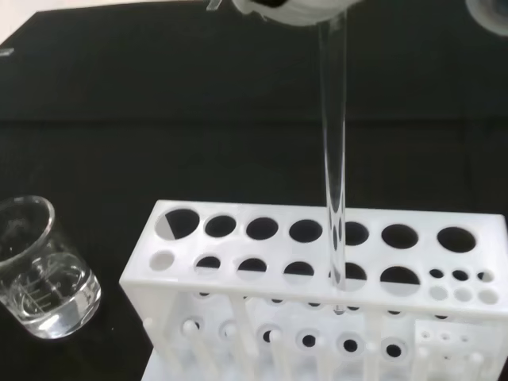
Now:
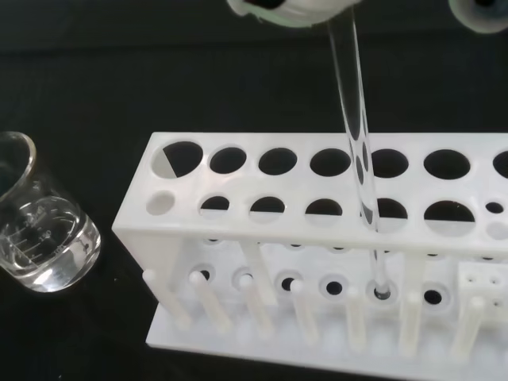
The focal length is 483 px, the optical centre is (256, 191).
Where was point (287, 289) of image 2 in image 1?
[268, 340]
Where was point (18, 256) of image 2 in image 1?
[26, 305]
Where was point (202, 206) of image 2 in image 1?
[197, 264]
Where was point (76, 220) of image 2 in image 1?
[81, 274]
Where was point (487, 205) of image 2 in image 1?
[431, 271]
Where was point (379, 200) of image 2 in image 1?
[346, 264]
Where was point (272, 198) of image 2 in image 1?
[257, 259]
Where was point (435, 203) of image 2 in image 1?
[389, 268]
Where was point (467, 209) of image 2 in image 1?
[414, 274]
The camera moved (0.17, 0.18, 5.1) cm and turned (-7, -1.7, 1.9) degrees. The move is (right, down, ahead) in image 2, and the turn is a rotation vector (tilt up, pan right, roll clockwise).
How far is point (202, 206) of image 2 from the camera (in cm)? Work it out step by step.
Match in image 1: (197, 264)
Lens distortion: small
Without the rotation = (197, 264) rotated by (7, 1.7, -1.9) degrees = (214, 206)
Disparity in x = 214 - 202 = 12 px
Pixels from centre = 214 - 256 = -42 px
Depth = (focal length * move right - pixels from centre * move ahead) / disparity = (483 * 0.17 - (-42) * 5.1) / 12 = (82.11 - (-214.2)) / 12 = 296.31 / 12 = 24.7 cm
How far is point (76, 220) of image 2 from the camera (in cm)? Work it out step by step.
Match in image 1: (81, 274)
Lens distortion: small
Without the rotation = (81, 274) rotated by (7, 1.7, -1.9) degrees = (101, 219)
Disparity in x = 101 - 76 = 25 px
Pixels from centre = 101 - 256 = -155 px
Depth = (focal length * move right - pixels from centre * move ahead) / disparity = (483 * 0.17 - (-155) * 5.1) / 25 = (82.11 - (-790.5)) / 25 = 872.61 / 25 = 34.9 cm
